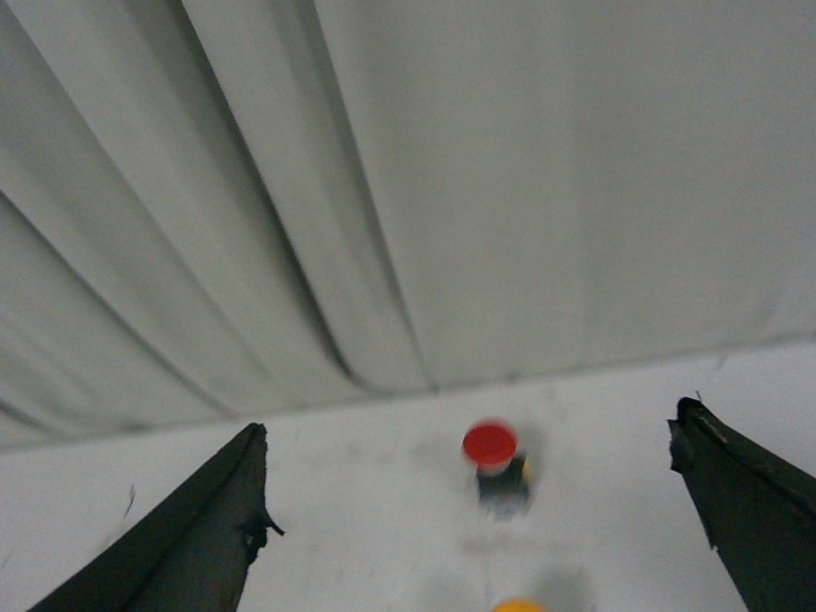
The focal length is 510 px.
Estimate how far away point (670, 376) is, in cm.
43.6
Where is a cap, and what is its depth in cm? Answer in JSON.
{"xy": [488, 445], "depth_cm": 35.0}
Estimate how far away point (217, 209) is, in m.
0.33
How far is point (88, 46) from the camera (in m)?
0.26
